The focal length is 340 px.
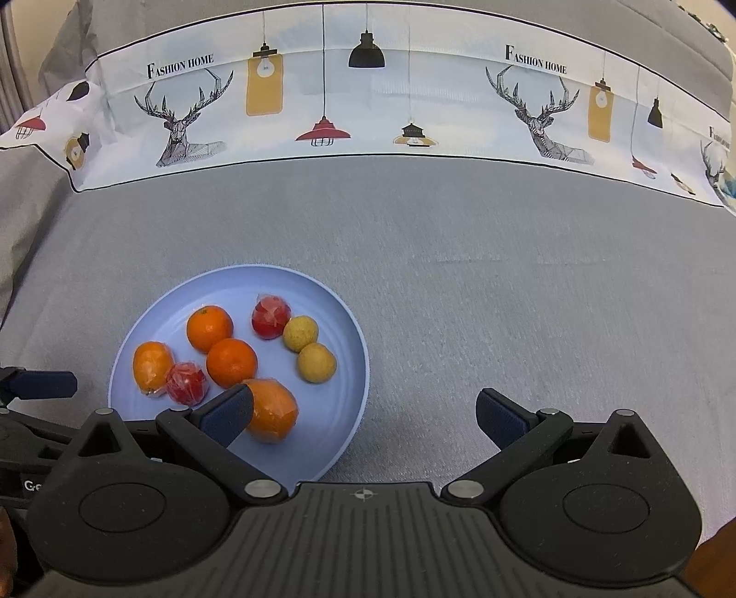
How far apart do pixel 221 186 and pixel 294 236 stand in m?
0.154

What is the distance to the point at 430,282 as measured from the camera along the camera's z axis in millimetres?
296

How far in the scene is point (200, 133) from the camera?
0.469 metres

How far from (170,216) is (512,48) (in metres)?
0.579

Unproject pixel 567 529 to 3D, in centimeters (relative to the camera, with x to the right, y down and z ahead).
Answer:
(3.4, 3.7, 4.1)

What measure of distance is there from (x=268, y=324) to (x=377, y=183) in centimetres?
23.1

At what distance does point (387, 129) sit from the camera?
47.1 cm

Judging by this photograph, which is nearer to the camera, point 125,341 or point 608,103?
point 125,341

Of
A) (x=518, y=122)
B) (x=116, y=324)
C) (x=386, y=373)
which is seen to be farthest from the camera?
(x=518, y=122)

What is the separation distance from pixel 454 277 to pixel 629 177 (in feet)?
1.508

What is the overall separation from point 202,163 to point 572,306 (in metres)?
0.499

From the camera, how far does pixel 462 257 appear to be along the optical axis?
0.315m

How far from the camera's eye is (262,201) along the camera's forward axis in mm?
372

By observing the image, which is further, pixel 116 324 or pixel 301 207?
pixel 301 207

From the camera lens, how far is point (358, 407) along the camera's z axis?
0.203 m

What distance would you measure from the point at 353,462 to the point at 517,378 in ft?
0.440

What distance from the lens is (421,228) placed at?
0.340m

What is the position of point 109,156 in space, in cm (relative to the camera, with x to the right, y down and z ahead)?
(-45.7, -27.4, 45.5)

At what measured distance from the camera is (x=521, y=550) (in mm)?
40

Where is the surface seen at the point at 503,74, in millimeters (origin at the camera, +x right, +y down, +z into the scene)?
(232, -388, 446)

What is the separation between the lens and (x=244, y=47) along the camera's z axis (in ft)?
1.366

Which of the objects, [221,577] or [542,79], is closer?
[221,577]

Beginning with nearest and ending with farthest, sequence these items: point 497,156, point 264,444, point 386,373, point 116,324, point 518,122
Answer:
point 264,444 < point 386,373 < point 116,324 < point 497,156 < point 518,122
